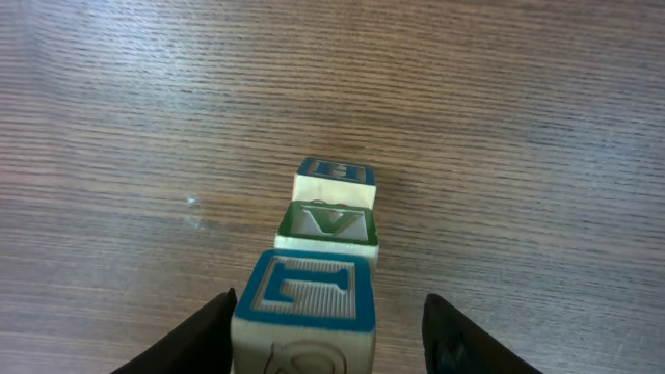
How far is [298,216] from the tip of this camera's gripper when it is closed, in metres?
0.03

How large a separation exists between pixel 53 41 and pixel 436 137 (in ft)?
0.55

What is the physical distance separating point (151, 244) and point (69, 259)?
0.05 meters

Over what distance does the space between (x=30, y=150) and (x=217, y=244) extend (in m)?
0.10

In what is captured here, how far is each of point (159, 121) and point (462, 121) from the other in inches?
5.16

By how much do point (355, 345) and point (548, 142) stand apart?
126 millimetres

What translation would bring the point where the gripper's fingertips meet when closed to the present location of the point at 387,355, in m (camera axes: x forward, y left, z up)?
(0.084, -0.031, -0.056)

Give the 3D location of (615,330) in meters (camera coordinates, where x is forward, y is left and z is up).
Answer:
(0.168, -0.145, -0.073)

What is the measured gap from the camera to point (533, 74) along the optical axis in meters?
0.14

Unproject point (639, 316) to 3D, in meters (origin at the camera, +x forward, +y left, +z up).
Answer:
(0.165, -0.153, -0.064)

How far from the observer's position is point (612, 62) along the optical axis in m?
0.13

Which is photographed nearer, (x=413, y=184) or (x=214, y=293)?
(x=413, y=184)

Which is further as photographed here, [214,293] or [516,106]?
[214,293]

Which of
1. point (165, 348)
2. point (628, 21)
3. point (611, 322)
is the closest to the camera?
point (165, 348)

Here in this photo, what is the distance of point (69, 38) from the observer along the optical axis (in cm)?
13.9

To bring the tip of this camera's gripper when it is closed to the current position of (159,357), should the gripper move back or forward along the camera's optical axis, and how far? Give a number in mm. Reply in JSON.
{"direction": "back", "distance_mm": 35}

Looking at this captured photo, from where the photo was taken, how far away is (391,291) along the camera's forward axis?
0.17 meters

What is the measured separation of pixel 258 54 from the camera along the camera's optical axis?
0.452 feet

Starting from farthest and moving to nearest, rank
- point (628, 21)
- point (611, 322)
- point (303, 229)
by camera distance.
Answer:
point (611, 322), point (628, 21), point (303, 229)

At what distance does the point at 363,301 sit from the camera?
7.7cm

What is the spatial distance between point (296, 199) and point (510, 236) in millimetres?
104

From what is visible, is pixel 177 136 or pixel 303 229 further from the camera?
pixel 177 136

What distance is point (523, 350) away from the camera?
0.17 m

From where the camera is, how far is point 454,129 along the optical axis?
143 millimetres

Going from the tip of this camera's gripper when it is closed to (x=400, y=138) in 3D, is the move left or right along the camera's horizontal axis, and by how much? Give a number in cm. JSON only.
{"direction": "right", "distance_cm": 3.1}

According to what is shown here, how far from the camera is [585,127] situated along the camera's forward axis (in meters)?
0.14

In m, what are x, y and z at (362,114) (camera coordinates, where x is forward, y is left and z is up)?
(0.143, -0.014, 0.030)
